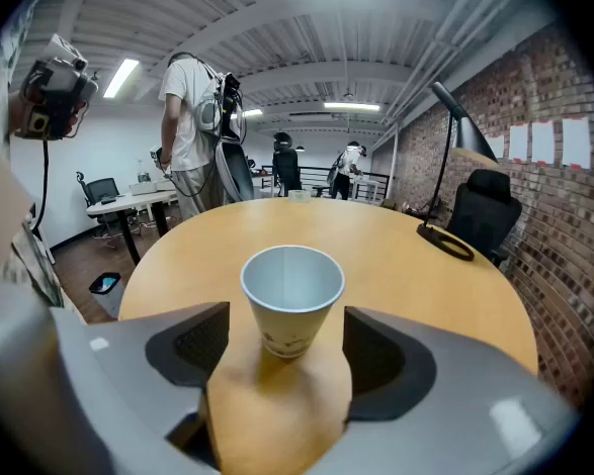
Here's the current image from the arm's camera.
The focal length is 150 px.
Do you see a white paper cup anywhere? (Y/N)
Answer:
Y
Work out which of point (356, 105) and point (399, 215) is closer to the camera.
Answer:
point (399, 215)
